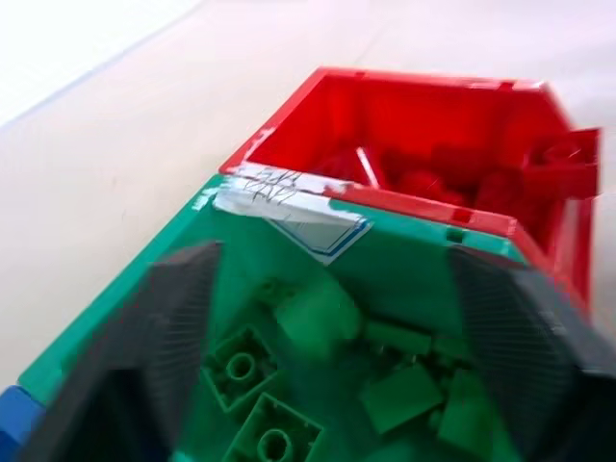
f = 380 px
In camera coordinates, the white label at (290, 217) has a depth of 16.8 cm.
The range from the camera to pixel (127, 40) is 54.0 cm.
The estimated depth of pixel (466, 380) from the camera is 15.8 cm.
